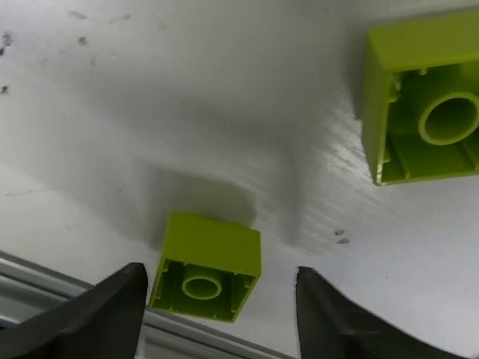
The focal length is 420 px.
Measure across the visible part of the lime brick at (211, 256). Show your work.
Physical size ≈ 3.6 cm
Edge pixels: (198, 317), (220, 221)
Apparent size = √((220 − 198)² + (317 − 221)²) = 98 px
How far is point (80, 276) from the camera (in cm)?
17.4
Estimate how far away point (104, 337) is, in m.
0.104
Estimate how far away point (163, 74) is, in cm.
10.8
